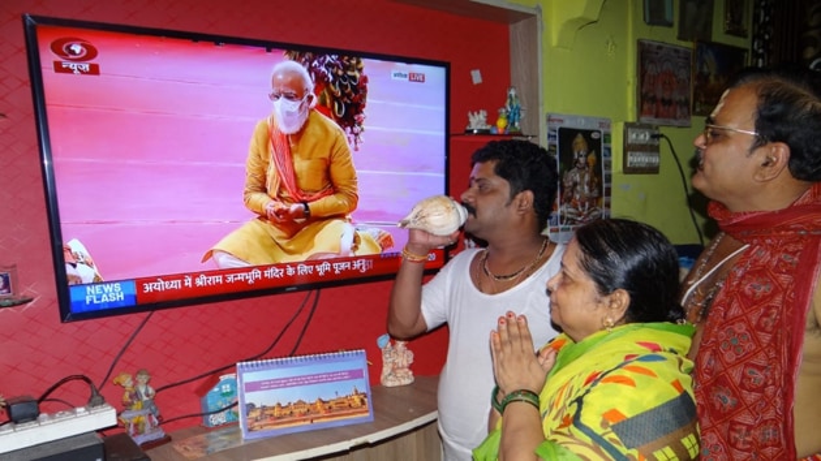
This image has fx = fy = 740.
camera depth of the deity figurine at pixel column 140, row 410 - 165 cm
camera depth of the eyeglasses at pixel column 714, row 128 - 146 cm
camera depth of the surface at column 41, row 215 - 158 cm
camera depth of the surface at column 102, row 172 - 159 cm
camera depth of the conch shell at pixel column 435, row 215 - 173 cm
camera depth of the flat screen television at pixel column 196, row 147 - 171 cm
